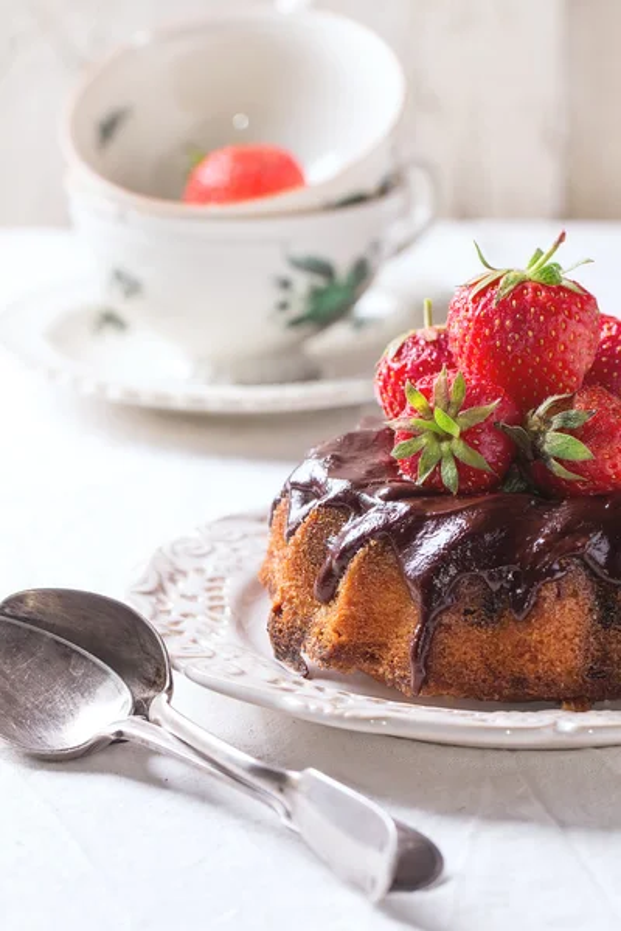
Input: Checking: how far is the teacup handle at pixel <413, 208> from my camera right now? Use a full sentence.
Output: The range from the camera to the teacup handle at pixel <413, 208> is 0.693 m.
Input: Need depth of the white teacup at pixel <247, 275> from the camera. Use a full sentence.
Output: The camera's distance to the white teacup at pixel <247, 275> comes out to 0.637 m.
Input: I'm curious how wide the red strawberry at pixel <525, 329> is. Use a full sentence.
Output: The real-world width of the red strawberry at pixel <525, 329> is close to 0.032 m.
